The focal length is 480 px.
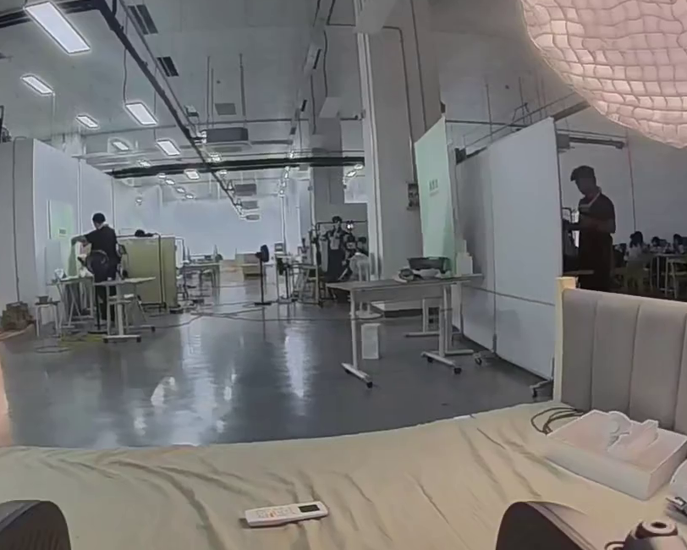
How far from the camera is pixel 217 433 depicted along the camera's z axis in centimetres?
265.2

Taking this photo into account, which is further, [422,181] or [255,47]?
[255,47]

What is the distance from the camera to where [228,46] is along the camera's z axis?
7.201 m

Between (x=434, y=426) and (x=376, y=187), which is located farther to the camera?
(x=376, y=187)

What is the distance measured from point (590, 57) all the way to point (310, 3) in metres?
6.697

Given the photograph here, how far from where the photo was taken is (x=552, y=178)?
2962 millimetres

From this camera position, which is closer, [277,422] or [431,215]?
[277,422]

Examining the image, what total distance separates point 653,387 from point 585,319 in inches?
12.48

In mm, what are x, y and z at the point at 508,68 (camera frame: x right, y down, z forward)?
(2652, -3239, 6942)

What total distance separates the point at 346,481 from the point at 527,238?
2.847 metres

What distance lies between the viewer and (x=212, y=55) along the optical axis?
7.257 metres

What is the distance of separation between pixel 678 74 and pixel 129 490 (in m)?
1.747

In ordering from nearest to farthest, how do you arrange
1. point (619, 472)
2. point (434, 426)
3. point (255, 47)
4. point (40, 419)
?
point (619, 472), point (434, 426), point (40, 419), point (255, 47)

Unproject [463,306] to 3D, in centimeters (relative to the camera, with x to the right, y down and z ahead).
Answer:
(123.2, 31.9, 484.6)

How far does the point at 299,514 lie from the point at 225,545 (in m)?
0.164

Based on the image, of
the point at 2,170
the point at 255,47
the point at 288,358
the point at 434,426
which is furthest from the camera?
the point at 255,47

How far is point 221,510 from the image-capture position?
860 mm

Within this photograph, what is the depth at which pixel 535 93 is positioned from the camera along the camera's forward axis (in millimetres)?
7017

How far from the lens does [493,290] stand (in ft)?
13.421

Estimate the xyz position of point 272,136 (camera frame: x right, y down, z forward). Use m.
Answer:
(-1.137, -2.268, 7.583)

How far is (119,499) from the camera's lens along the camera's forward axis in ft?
2.854

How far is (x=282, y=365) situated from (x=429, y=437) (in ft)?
10.073

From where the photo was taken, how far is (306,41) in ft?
24.156
